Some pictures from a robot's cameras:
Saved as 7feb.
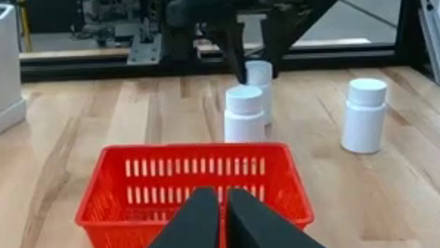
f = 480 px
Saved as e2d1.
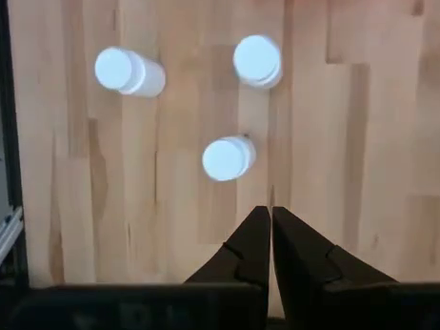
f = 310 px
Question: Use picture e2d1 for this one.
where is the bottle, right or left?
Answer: left

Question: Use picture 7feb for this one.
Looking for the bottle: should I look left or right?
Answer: right

